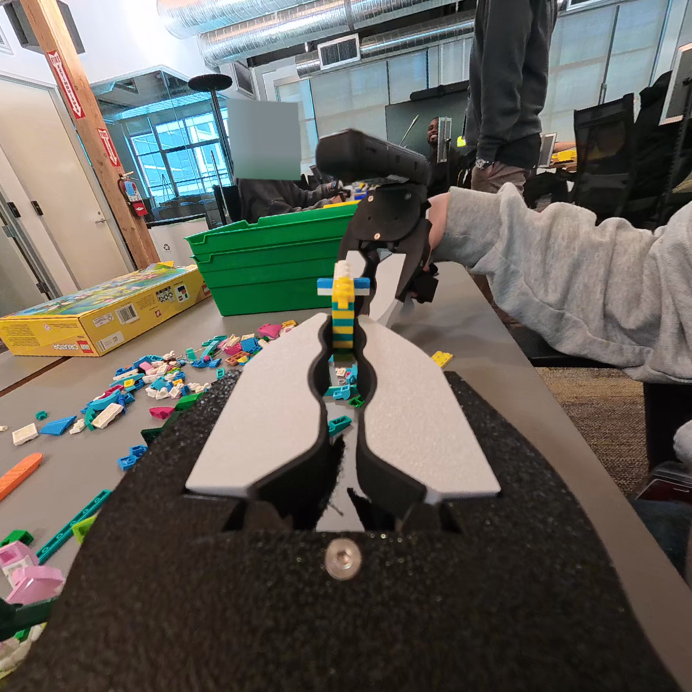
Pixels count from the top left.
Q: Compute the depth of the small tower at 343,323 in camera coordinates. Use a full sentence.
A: In camera coordinates, the small tower at 343,323 has a depth of 12.1 cm.
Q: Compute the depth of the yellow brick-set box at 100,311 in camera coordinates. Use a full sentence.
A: In camera coordinates, the yellow brick-set box at 100,311 has a depth of 42.8 cm.
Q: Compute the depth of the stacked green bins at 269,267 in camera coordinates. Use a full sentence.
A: In camera coordinates, the stacked green bins at 269,267 has a depth of 44.8 cm.
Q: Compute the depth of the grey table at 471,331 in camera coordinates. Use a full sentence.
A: In camera coordinates, the grey table at 471,331 has a depth of 35.0 cm.
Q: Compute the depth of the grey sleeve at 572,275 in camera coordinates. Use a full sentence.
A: In camera coordinates, the grey sleeve at 572,275 has a depth of 29.3 cm.
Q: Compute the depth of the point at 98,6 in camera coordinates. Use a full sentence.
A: In camera coordinates, the point at 98,6 has a depth of 333.5 cm.
